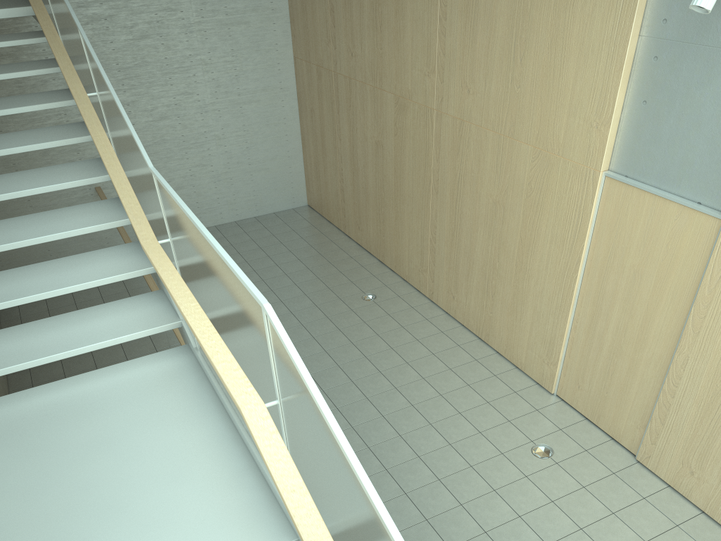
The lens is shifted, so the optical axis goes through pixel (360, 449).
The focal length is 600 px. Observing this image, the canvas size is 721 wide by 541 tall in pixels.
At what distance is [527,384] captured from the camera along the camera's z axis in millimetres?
5900

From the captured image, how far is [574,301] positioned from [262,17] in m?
6.11

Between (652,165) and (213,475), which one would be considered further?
(652,165)

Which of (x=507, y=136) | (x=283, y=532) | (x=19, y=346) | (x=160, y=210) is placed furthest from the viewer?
(x=507, y=136)

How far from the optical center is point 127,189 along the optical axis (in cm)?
315

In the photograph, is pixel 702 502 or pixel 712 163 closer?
pixel 712 163

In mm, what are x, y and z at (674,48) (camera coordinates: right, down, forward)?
(1933, -2467, 3678)

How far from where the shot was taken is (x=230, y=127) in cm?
849

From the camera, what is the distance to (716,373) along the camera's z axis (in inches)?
161

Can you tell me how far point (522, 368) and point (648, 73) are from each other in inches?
106

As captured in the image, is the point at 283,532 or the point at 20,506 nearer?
the point at 283,532

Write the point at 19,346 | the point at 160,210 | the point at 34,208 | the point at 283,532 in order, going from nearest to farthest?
1. the point at 283,532
2. the point at 160,210
3. the point at 19,346
4. the point at 34,208

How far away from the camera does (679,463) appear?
464 centimetres

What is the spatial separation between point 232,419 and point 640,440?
3.52 m

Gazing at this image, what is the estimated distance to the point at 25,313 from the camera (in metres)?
7.36

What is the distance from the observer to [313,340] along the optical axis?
21.8ft

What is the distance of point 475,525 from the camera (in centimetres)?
459

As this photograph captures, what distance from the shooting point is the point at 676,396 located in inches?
175

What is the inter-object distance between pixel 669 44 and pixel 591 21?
627mm

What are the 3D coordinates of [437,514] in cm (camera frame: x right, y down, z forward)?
(60, 51, 469)

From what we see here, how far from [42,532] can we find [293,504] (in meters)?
1.48

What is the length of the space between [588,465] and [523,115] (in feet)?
9.60

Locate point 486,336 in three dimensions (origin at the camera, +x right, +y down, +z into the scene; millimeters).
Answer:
(1347, -1214, 6413)
